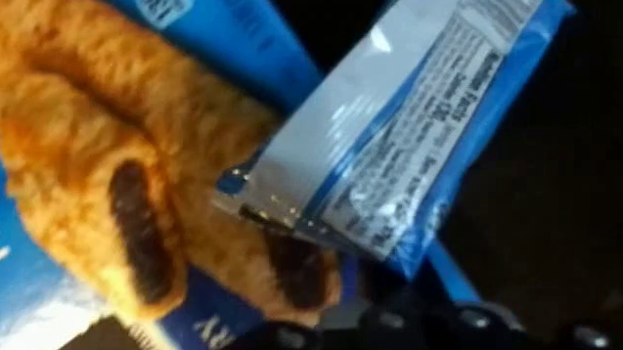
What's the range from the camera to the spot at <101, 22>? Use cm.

17.4 cm

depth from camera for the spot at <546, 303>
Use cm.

28.0 cm

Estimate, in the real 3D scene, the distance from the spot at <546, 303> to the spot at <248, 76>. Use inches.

6.3 in

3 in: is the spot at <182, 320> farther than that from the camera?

yes

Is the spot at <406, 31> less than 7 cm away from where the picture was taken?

no

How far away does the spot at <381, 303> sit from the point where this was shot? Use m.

0.136 m

